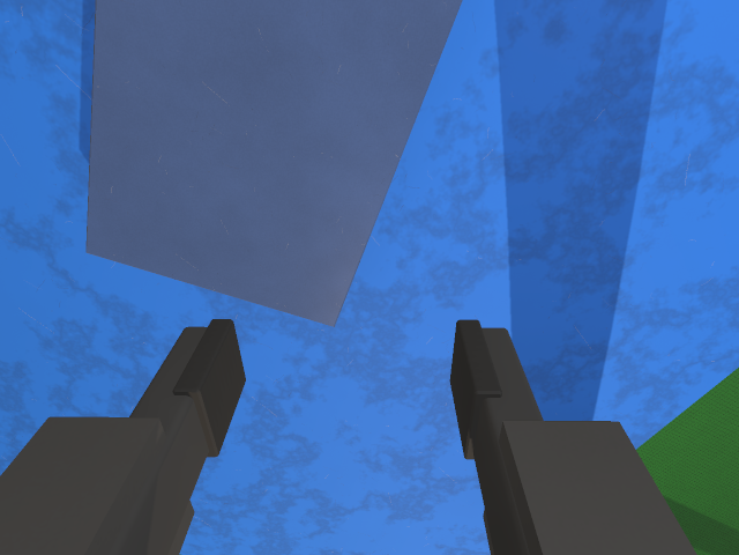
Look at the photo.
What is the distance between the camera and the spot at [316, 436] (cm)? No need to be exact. About 35 centimeters
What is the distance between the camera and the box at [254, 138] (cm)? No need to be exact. About 19 centimeters
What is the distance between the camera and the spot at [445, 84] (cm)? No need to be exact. About 22 centimeters
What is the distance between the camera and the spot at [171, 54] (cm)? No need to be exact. About 18 centimeters
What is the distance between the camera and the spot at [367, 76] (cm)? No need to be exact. About 18 centimeters
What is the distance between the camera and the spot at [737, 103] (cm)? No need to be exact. About 22 centimeters
